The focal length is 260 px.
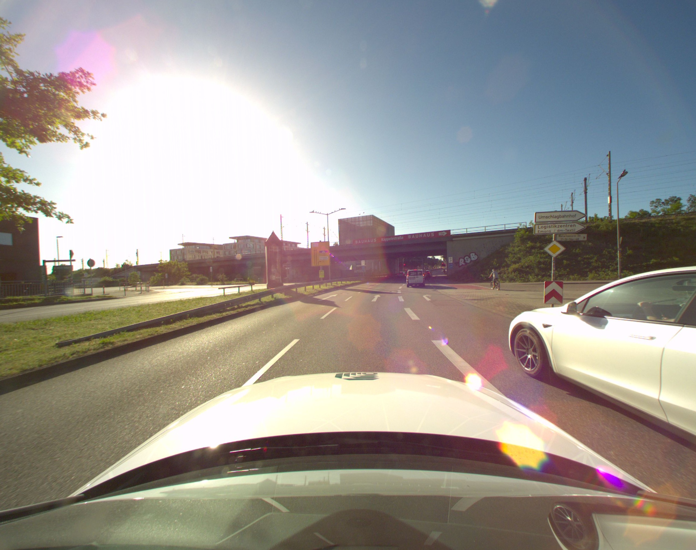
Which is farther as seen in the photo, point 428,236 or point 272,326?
point 428,236

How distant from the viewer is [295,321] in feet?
29.2

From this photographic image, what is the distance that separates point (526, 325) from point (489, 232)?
3961 centimetres

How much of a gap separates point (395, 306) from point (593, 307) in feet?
33.6

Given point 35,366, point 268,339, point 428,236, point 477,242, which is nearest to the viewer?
point 35,366

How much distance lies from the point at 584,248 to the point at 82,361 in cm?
3877

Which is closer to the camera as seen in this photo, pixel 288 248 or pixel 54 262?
pixel 54 262

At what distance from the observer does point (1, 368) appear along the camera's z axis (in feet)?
13.0

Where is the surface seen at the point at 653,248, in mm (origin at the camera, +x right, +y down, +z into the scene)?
(30158, -2481, 26137)

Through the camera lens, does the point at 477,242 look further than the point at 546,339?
Yes

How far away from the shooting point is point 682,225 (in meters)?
27.6

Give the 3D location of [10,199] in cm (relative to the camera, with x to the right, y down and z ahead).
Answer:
(-710, -152, 540)

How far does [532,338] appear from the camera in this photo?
12.3 ft

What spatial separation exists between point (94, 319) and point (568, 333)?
41.1ft

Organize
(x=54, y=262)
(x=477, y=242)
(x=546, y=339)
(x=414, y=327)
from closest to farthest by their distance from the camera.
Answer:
1. (x=546, y=339)
2. (x=414, y=327)
3. (x=54, y=262)
4. (x=477, y=242)

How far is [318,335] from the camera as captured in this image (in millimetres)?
6791

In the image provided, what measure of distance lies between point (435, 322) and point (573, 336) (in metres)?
5.27

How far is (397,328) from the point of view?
7683 millimetres

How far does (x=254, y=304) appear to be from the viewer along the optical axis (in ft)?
40.4

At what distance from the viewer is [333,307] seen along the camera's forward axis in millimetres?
12648

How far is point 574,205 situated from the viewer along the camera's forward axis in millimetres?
48838

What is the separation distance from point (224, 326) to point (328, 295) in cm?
1163

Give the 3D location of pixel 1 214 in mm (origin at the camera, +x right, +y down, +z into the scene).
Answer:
(-7900, -1314, 5856)
